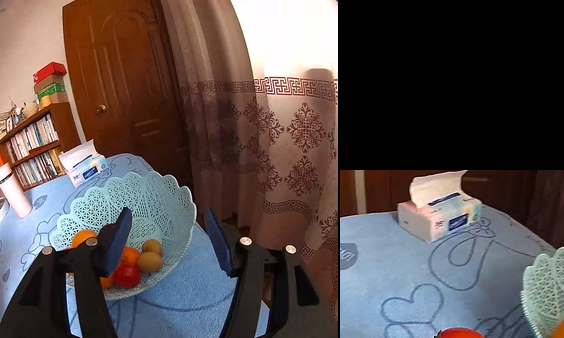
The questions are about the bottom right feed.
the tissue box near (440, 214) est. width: 5.1 in
